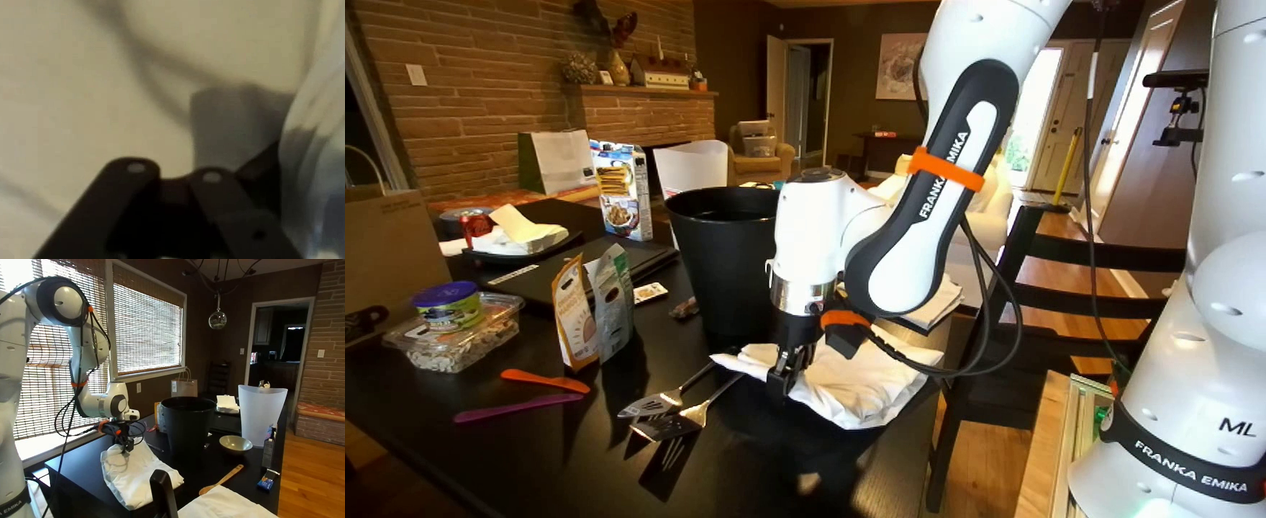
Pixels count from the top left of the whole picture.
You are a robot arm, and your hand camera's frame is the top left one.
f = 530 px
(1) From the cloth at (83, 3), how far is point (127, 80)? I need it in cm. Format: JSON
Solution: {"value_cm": 3.0}
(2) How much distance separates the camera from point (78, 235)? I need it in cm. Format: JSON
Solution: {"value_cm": 10.8}
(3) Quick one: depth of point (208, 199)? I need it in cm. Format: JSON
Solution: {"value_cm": 11.9}
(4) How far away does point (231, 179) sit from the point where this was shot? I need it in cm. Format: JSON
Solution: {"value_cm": 12.7}
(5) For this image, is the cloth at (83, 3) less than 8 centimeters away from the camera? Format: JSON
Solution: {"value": false}
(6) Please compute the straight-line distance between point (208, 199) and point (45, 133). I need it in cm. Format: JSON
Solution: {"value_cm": 9.5}
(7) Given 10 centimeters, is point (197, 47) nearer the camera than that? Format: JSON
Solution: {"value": false}
